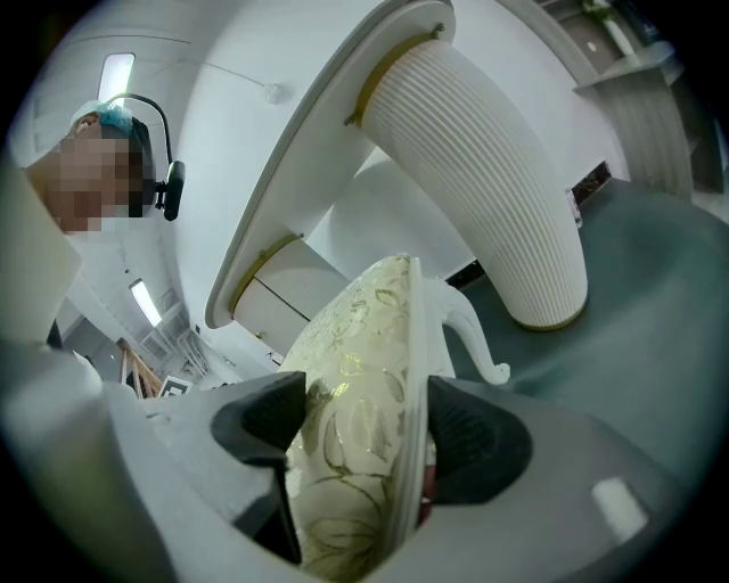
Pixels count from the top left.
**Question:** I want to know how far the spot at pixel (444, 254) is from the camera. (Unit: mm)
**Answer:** 780 mm

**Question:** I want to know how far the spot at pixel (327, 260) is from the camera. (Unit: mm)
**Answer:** 911 mm

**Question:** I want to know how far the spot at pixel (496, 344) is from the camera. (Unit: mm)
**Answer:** 413 mm

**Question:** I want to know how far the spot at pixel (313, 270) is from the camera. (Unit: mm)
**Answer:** 559 mm

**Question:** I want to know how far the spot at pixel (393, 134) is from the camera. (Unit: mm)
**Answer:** 257 mm

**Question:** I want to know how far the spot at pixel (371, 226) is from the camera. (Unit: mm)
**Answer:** 766 mm

